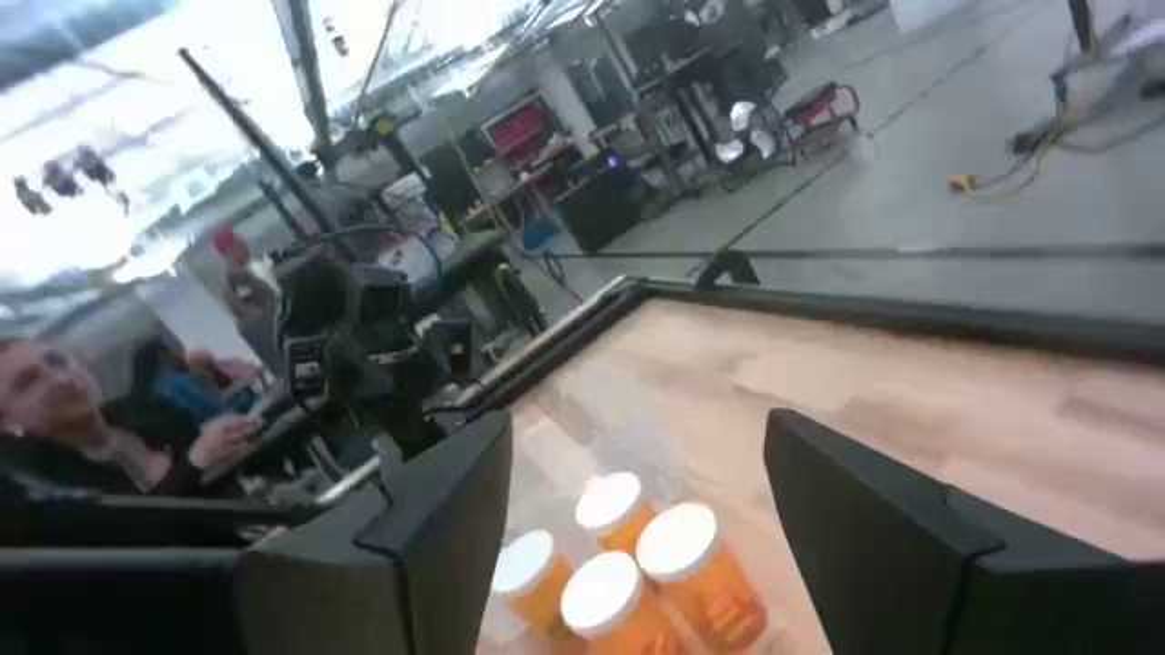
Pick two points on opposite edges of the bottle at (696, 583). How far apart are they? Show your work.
Physical size ≈ 3.9 cm
Edge pixels: (667, 600), (736, 562)
Size in the image = √((736 − 667)² + (600 − 562)²) = 79 px
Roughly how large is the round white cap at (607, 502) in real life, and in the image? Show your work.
Physical size ≈ 4.2 cm
Edge pixels: (592, 532), (625, 471)
Size in the image = √((625 − 592)² + (532 − 471)²) = 69 px
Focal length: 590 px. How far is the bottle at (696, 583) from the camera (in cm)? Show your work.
Depth = focal length × physical size ÷ size in the image = 590 × 3.9 ÷ 79 = 29.1 cm
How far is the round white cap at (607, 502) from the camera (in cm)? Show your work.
Depth = focal length × physical size ÷ size in the image = 590 × 4.2 ÷ 69 = 35.9 cm
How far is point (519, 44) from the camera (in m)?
3.71
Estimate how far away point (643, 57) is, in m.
3.87
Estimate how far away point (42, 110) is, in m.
3.04
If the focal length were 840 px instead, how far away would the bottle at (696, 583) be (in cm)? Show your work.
Depth = focal length × physical size ÷ size in the image = 840 × 3.9 ÷ 79 = 41.5 cm
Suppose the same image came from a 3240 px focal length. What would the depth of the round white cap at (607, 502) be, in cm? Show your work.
Depth = focal length × physical size ÷ size in the image = 3240 × 4.2 ÷ 69 = 197.2 cm
